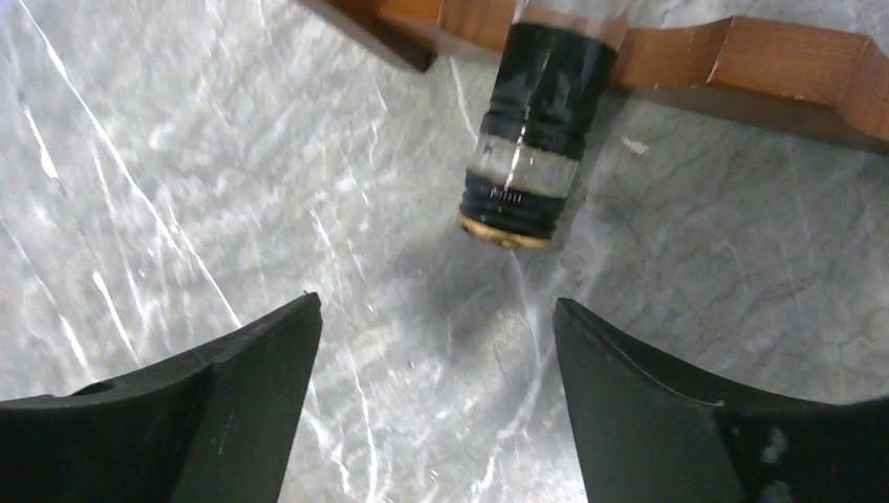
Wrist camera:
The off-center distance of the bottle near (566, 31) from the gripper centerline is 3.4 centimetres right.
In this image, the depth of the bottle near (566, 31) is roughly 11.1 centimetres.
